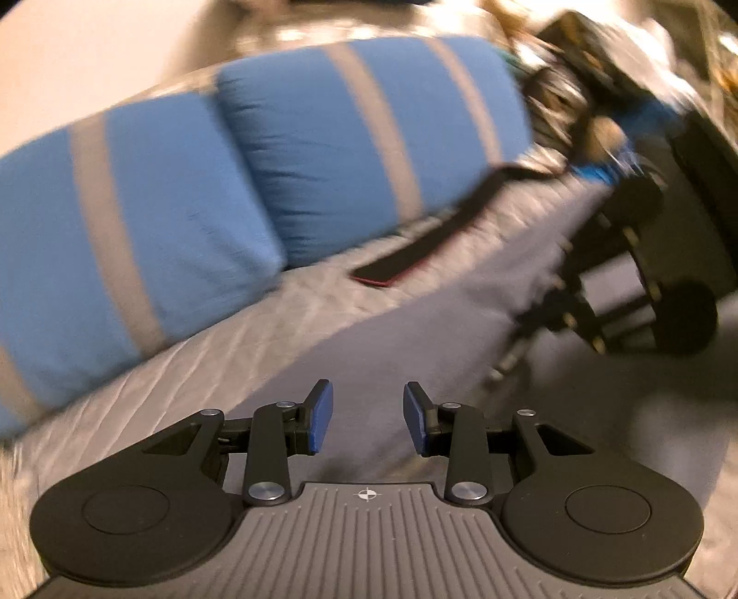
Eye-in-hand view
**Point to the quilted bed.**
(152, 382)

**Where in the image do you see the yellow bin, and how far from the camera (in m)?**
I can't see the yellow bin here.

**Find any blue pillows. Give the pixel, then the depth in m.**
(184, 184), 0.342 m

